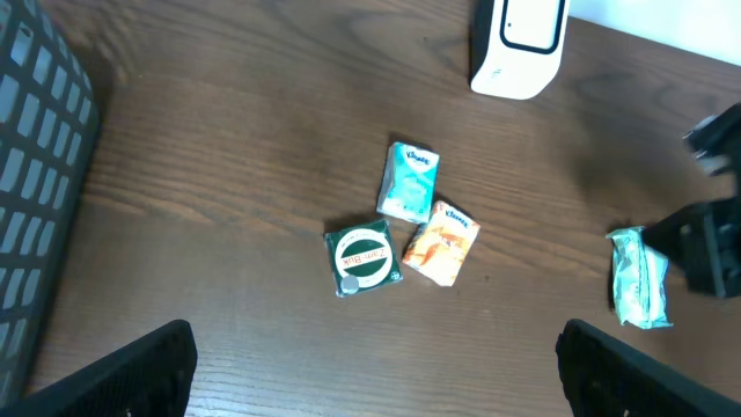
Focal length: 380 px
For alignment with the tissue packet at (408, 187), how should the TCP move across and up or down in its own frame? right 0.034m, then down 0.073m
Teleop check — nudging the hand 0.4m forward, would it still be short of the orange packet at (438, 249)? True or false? false
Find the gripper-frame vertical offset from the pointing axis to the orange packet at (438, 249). down 0.128m
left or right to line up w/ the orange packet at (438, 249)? right
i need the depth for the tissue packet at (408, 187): around 0.376m
